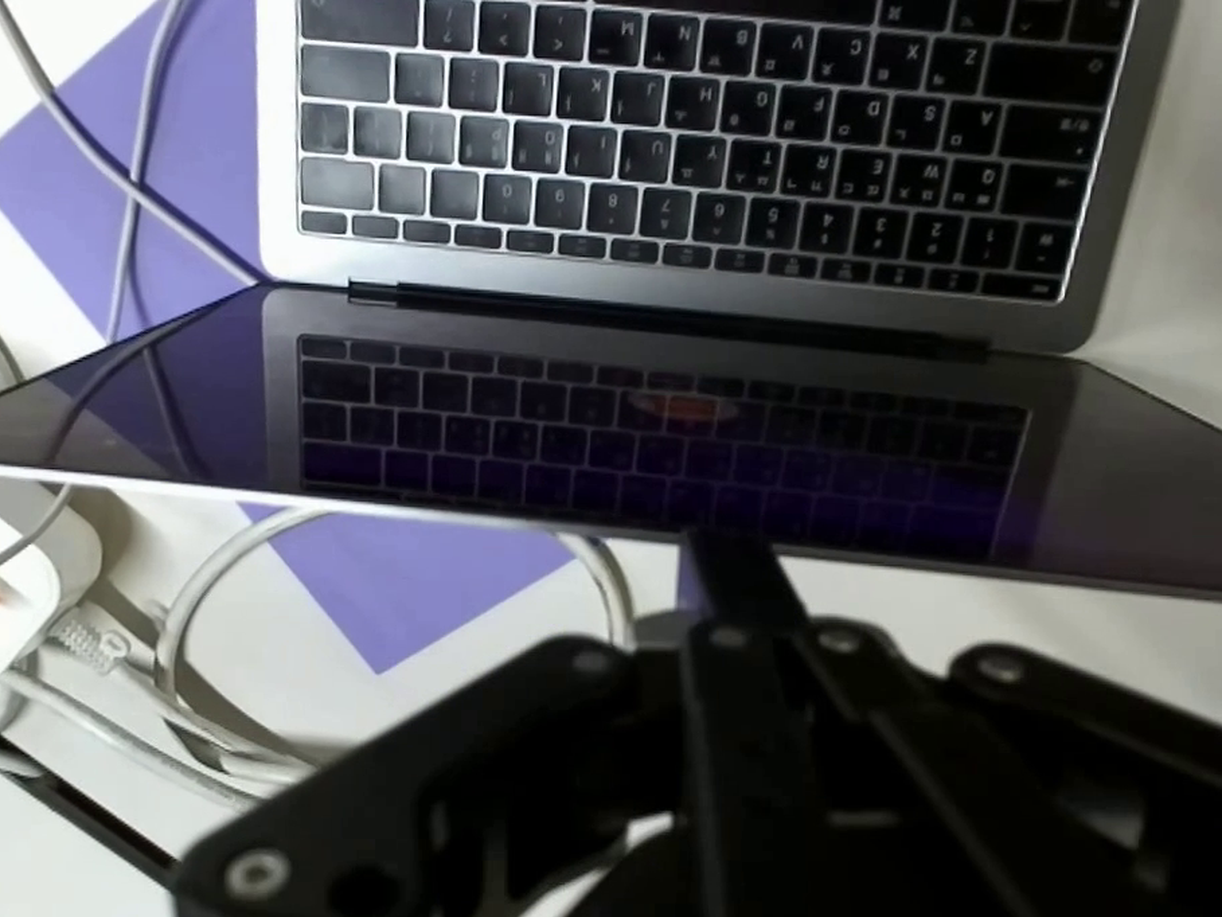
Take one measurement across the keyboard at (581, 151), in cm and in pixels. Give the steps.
Real span ≈ 27.6 cm
Opposite edges: (300, 151), (1098, 151)
Span in the image = 1098 − 300 = 798 px
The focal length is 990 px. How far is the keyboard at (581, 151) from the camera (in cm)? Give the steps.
Depth = focal length × real span / span in the image = 990 × 27.6 / 798 = 34.2 cm
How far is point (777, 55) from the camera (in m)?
0.331
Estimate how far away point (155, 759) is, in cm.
40.8
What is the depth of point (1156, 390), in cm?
37.0
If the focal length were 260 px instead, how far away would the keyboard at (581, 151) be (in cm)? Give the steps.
Depth = focal length × real span / span in the image = 260 × 27.6 / 798 = 9.0 cm
